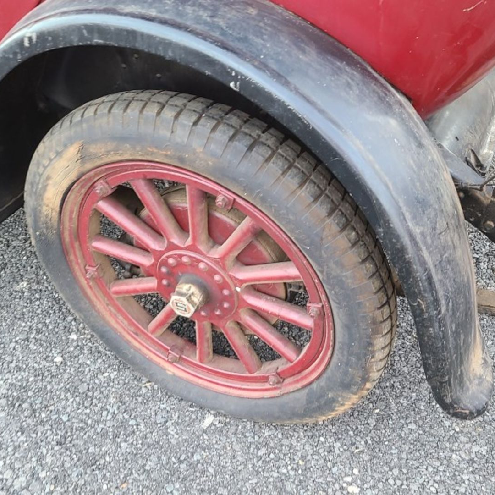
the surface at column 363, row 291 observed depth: 4.4 feet
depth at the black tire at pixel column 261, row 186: 4.3 feet
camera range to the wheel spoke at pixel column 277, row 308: 5.0 feet
